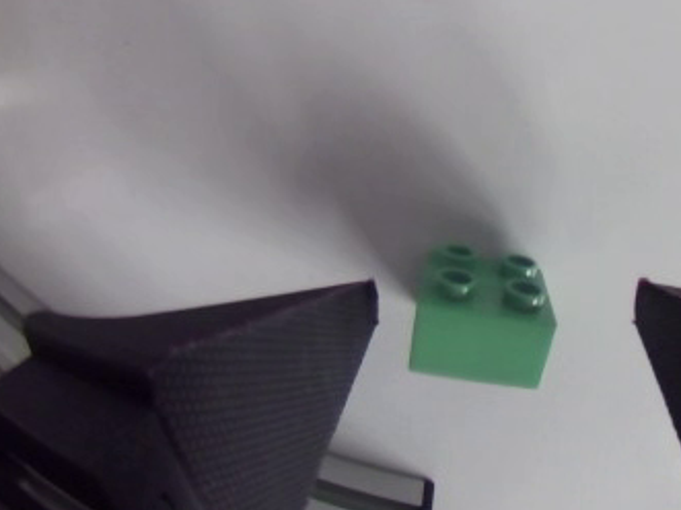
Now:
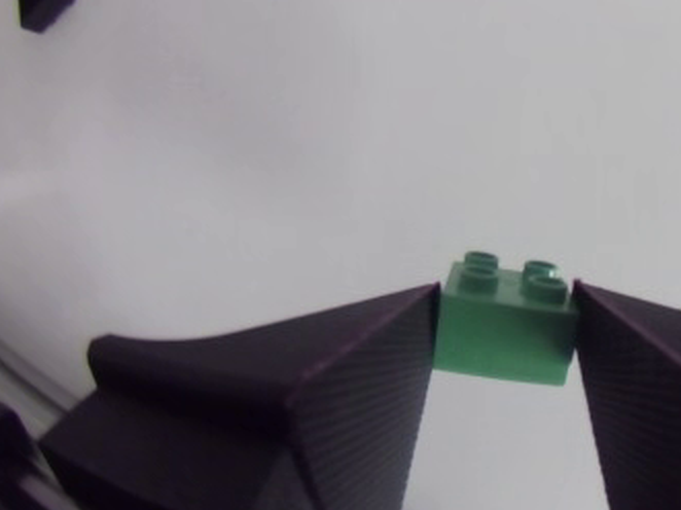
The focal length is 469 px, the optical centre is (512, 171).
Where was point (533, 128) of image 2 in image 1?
out of view
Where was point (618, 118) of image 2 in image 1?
out of view
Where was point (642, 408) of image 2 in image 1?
on the gripper
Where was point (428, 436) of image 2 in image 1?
hidden
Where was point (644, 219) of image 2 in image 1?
out of view
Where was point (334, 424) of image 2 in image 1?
on the gripper
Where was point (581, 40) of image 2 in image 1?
out of view
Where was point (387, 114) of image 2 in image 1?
out of view
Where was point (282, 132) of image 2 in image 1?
out of view
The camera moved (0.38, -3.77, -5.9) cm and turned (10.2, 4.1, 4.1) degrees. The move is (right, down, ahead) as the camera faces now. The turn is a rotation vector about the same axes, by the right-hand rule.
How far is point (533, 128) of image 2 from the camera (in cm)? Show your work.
Same point in image 1: out of view, so can't triangulate
Estimated depth ≈ 18.0 cm
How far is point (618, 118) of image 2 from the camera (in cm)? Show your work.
Same point in image 1: out of view, so can't triangulate
Estimated depth ≈ 18.5 cm
